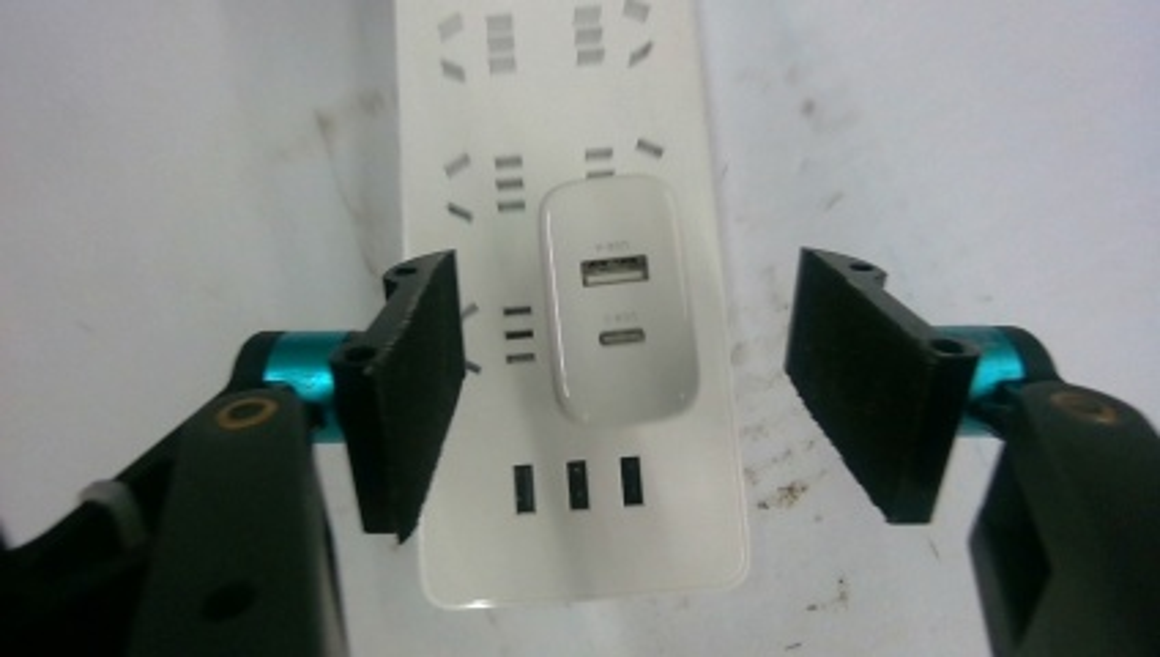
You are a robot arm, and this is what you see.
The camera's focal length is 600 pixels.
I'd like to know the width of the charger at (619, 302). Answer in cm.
About 3.6 centimeters.
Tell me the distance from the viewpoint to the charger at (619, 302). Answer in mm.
About 160 millimeters.
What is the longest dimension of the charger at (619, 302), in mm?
About 67 millimeters.
